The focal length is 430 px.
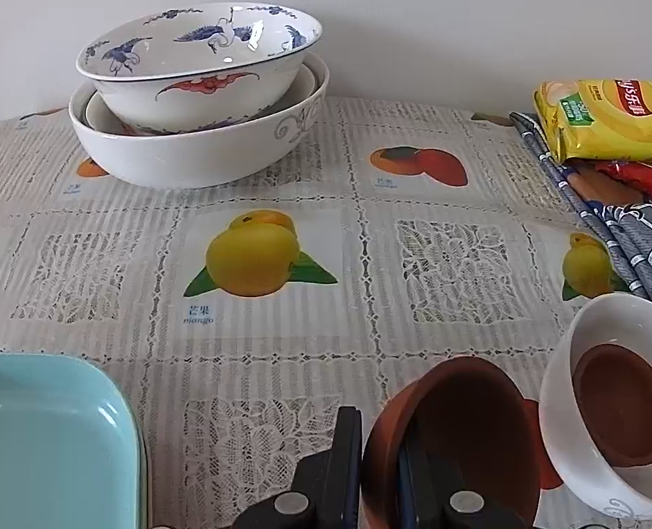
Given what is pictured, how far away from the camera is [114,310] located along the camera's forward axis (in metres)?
0.226

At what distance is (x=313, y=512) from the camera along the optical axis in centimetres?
7.2

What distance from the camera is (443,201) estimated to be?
1.026ft

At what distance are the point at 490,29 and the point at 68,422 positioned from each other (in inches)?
19.34

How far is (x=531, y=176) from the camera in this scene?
1.189 feet

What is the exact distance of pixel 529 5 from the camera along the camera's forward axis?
361 millimetres

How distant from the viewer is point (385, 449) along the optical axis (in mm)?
93

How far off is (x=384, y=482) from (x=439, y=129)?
0.369m

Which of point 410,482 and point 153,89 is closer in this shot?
point 410,482

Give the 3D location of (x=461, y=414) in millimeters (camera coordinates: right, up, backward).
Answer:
(44, -49, -129)

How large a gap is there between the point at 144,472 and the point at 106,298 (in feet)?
0.415

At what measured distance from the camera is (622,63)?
1.322 ft

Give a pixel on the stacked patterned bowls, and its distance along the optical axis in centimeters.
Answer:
(201, 108), 24.2 centimeters

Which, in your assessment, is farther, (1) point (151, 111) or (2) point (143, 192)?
(2) point (143, 192)

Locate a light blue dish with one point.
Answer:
(13, 496)

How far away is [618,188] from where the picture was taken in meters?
0.364

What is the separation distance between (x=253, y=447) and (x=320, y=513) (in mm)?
122

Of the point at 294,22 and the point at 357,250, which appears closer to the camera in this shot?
the point at 357,250

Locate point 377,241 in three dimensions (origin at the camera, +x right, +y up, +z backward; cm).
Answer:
(3.3, 1.5, -27.6)

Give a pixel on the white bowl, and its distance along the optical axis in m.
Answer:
[623, 337], 0.195 m
